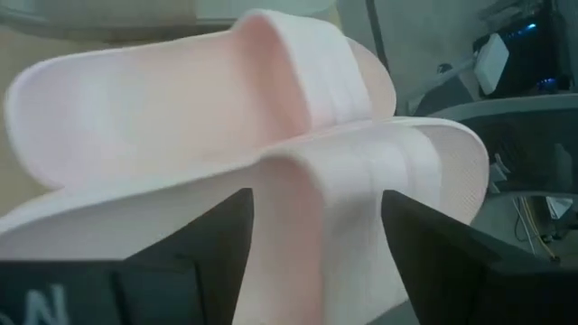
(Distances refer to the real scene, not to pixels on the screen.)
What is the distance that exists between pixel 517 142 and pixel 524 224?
1851 mm

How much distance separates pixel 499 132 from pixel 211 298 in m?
1.158

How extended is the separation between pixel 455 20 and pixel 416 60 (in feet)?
2.409

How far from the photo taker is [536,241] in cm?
236.6

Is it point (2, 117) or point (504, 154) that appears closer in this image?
point (2, 117)

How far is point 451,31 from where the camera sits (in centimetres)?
227.3

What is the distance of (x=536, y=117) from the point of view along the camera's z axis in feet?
2.810

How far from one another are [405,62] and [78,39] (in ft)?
6.516

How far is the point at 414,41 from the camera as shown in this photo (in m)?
2.019

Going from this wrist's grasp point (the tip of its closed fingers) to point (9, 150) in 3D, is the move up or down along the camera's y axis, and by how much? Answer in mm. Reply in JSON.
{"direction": "up", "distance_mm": 28}

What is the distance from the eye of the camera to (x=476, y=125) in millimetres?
993

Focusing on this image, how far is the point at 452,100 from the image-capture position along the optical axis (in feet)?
3.950

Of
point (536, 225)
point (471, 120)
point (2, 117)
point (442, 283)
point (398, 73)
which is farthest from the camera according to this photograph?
point (536, 225)

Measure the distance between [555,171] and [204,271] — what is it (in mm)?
1275

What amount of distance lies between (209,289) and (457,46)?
9.033ft

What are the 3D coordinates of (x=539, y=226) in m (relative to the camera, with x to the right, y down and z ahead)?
(2.060, 0.533, 2.373)

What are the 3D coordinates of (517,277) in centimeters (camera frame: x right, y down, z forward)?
(4.1, 2.1, 5.2)

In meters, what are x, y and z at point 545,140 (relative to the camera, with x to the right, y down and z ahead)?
(0.796, -0.065, 0.897)

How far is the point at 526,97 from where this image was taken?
854 mm

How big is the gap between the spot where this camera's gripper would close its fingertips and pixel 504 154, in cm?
117.8

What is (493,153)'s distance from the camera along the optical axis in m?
1.041

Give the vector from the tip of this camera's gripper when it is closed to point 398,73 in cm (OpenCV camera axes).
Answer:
(69.7, -58.3, 176.6)

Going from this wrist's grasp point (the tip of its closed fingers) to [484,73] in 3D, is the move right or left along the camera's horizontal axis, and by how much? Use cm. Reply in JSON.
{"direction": "right", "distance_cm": 63.0}

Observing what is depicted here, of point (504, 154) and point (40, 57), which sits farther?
point (504, 154)

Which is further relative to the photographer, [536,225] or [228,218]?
[536,225]

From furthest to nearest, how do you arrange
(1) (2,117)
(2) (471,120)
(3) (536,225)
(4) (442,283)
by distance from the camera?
(3) (536,225), (2) (471,120), (1) (2,117), (4) (442,283)

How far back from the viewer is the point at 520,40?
6.955ft
